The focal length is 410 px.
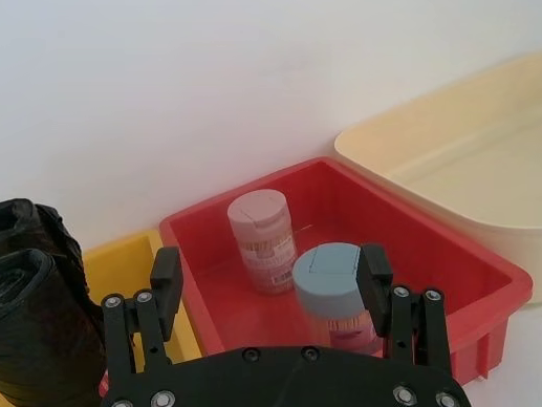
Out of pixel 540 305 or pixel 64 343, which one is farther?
pixel 540 305

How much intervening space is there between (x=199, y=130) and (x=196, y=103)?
0.025 metres

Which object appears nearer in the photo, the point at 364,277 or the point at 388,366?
the point at 388,366

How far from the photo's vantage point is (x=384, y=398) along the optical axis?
10.6cm

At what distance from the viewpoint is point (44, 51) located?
30.8cm

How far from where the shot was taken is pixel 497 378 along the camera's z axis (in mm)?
260

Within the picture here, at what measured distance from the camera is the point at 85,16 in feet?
1.031

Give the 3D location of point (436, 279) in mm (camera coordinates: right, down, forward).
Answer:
(120, 55, 300)

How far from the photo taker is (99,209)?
1.190 ft

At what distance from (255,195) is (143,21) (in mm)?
169

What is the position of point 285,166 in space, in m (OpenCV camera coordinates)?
(0.016, -0.040, 0.453)

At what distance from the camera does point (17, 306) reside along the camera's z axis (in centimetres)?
15.5

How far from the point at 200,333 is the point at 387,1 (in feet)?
1.272

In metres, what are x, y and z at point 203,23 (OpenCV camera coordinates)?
(-0.058, -0.155, 0.361)

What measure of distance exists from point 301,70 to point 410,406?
0.370 meters

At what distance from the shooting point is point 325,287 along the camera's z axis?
0.790 feet

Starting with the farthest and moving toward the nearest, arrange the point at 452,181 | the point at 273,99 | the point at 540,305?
the point at 452,181, the point at 273,99, the point at 540,305

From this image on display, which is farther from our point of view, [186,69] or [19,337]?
[186,69]

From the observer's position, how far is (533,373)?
25.7cm

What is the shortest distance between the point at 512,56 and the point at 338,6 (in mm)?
279

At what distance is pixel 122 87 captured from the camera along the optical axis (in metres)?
0.344

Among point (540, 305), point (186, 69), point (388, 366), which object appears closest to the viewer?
point (388, 366)

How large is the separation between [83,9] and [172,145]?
12.6cm
